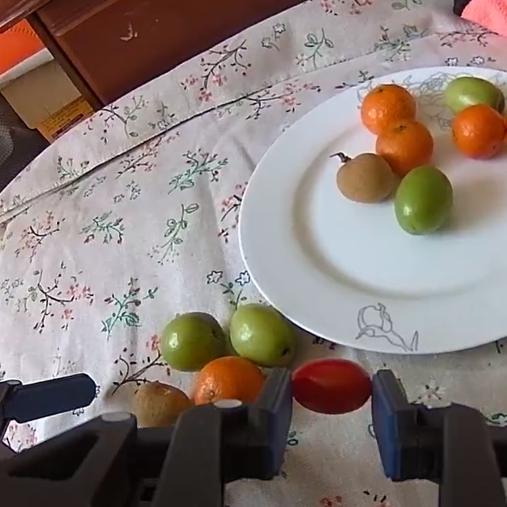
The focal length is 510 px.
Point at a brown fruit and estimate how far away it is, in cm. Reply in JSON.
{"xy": [157, 402], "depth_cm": 22.0}
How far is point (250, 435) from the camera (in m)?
0.10
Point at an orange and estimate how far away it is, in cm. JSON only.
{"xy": [479, 128], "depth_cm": 25.3}
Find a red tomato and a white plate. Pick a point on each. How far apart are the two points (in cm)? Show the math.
Red tomato: at (326, 386), depth ≈ 13.4 cm
White plate: at (333, 262), depth ≈ 25.7 cm
Difference in the image plane ≈ 3.3 cm
Depth difference = 25.7 - 13.4 = 12.3 cm
Distance = √(difference in the image plane² + depth difference²) = √(3.3² + 12.3²) = 12.7 cm
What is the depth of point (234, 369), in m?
0.22
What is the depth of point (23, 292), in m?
0.35
